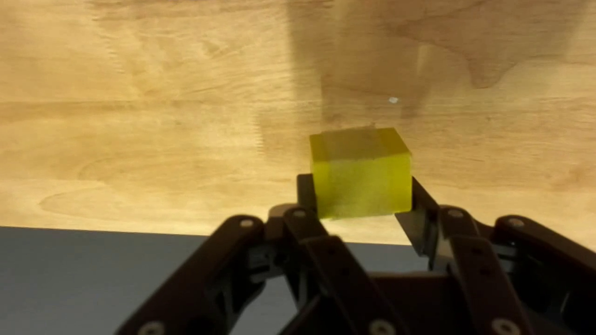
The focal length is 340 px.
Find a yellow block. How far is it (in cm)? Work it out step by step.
Pixel: (365, 186)
Opposite edges: (313, 175), (410, 169)
Apparent size = √((410 - 313)² + (175 - 169)²) = 97 px
Real size ≈ 4.1 cm
Depth = focal length · real size / apparent size = 340 · 4.1 / 97 = 14.4 cm
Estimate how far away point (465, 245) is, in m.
0.099
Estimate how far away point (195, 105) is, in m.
0.226
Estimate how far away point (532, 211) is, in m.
0.256
